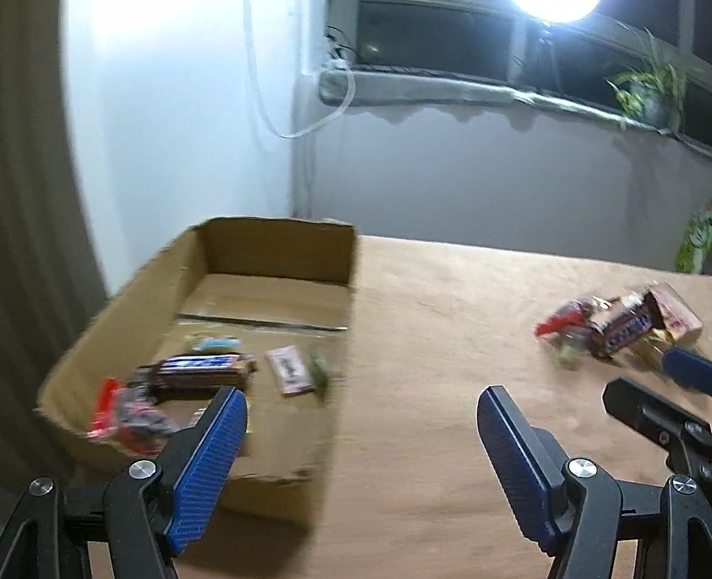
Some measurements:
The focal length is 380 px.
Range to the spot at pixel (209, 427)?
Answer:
Close to 8.9 cm.
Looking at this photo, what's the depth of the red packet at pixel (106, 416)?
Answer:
Roughly 18.6 cm.
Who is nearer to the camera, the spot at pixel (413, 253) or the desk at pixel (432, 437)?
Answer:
Pretty sure it's the desk at pixel (432, 437).
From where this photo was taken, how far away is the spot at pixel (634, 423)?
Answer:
It's roughly 12.0 cm from the lens.
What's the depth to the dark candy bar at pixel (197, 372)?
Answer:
That's 23.8 cm.
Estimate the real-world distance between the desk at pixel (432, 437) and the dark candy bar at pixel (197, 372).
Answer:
It's about 16.0 cm.
